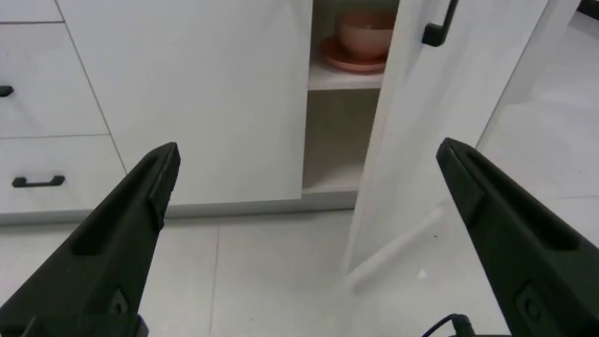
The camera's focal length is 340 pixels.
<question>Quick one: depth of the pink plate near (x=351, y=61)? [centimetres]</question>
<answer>69.3 centimetres.</answer>
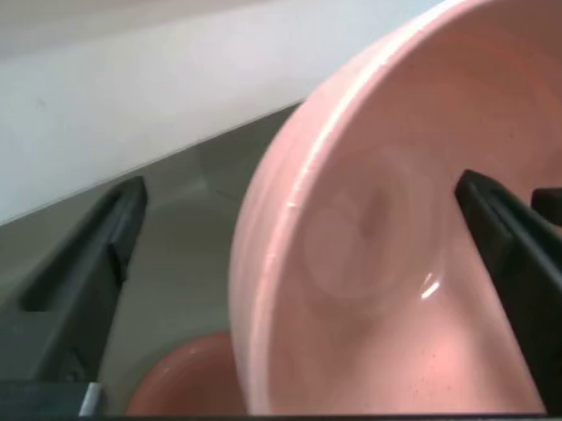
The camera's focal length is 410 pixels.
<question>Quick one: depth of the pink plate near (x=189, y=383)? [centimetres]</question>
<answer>38.7 centimetres.</answer>
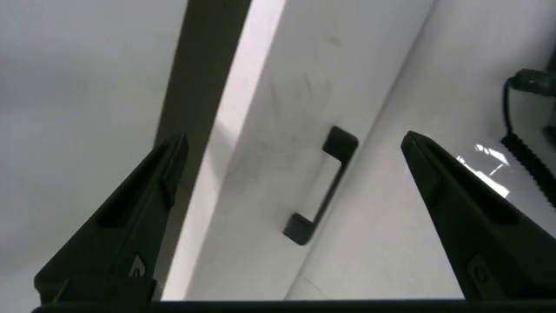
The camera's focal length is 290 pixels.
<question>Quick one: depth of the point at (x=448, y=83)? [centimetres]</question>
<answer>51.8 centimetres.</answer>
